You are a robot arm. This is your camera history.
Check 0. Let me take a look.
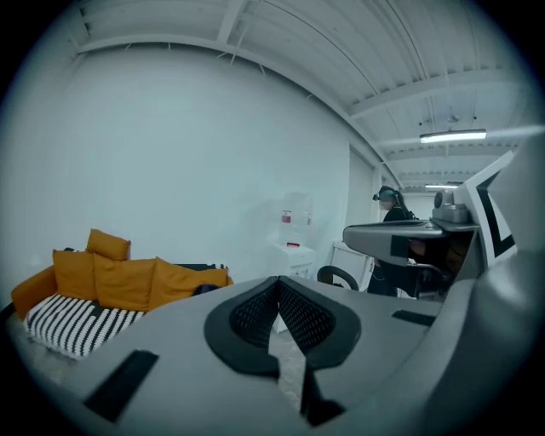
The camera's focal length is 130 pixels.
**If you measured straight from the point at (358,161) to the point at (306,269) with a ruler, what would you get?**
Roughly 2.557 meters.

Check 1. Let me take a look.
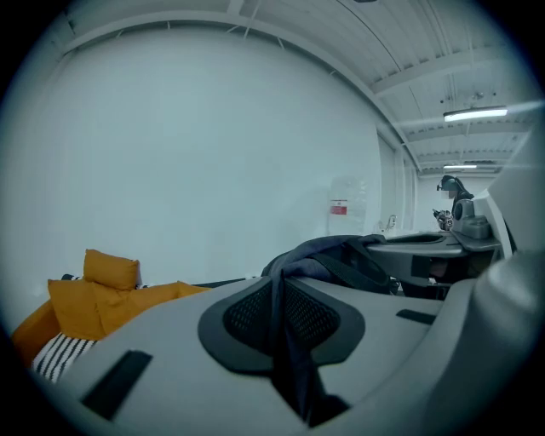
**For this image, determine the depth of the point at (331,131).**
Roughly 0.977 meters.

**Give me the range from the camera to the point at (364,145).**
Roughly 1.253 meters.

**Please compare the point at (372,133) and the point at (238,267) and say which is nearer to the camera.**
The point at (238,267).

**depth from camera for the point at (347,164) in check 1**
Roughly 1.095 meters.

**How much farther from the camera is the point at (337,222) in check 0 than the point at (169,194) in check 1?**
1.212 meters.

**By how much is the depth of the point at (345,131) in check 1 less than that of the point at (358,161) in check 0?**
1.243 meters.

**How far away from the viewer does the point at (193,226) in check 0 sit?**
Roughly 0.878 meters.

